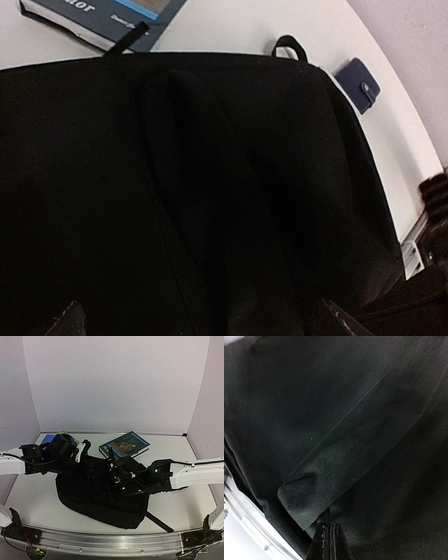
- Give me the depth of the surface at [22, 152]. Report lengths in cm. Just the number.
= 16.1
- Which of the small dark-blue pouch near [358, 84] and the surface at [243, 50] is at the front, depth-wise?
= surface at [243, 50]
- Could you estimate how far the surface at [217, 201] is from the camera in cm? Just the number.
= 19.9
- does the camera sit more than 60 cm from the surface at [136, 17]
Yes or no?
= no
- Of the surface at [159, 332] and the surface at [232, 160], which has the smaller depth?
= surface at [159, 332]
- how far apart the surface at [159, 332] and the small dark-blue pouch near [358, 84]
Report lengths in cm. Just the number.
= 45.2
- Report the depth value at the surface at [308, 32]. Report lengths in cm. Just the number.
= 45.8
